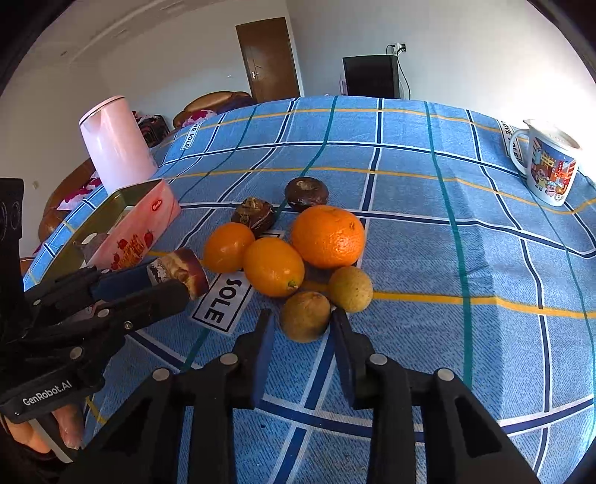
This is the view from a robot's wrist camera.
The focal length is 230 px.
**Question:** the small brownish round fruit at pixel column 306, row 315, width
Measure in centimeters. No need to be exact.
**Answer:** 3 cm or so.

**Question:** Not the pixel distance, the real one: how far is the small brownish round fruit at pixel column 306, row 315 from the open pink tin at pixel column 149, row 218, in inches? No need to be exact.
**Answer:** ~8 in

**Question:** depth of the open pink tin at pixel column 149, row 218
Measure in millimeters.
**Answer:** Maybe 205 mm.

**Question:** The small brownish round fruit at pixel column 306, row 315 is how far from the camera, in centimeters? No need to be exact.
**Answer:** 11 cm from the camera.

